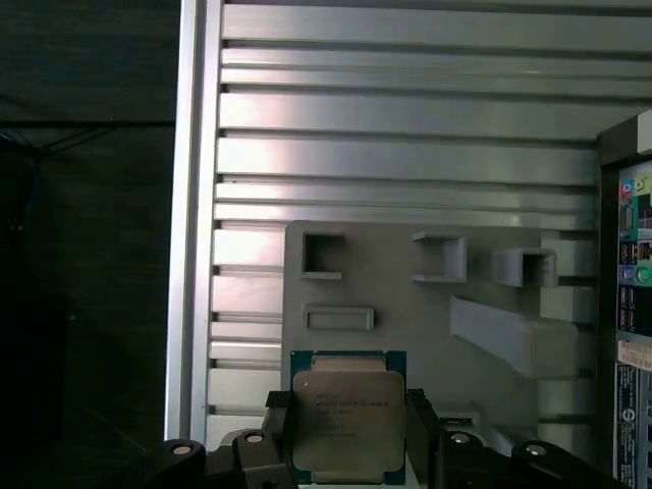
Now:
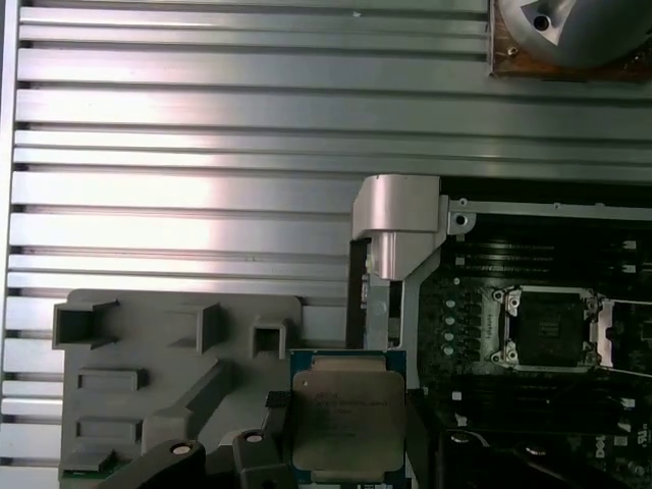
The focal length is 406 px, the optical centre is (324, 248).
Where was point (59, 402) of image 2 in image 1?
[275, 346]
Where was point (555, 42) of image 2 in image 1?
out of view
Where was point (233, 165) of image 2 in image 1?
[462, 88]
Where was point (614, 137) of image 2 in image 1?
out of view
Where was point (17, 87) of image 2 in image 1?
[224, 3]
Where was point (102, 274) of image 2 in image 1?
[320, 205]
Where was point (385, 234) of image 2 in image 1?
out of view
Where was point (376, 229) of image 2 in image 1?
out of view
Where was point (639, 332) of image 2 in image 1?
out of view
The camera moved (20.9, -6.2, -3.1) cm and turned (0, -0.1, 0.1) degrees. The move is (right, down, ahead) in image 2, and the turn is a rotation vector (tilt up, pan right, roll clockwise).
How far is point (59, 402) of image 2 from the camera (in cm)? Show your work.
In image 1: (275, 346)
Lens distortion: small
Without the rotation = (275, 346) rotated by (0, 0.1, -0.1) degrees = (276, 346)
Parallax in x = 276 - 59 = 217 px
Pixels from centre = 276 - 324 = -48 px
Depth = (focal length × move right - pixels from centre × move ahead) / parallax = (406 × 20.9 - (-48) × (-3.1)) / 217 = (8485.4 - 148.8) / 217 = 8336.6 / 217 = 38.4 cm
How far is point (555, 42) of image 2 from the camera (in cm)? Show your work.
In image 1: out of view, so can't triangulate
Depth ≈ 35.2 cm
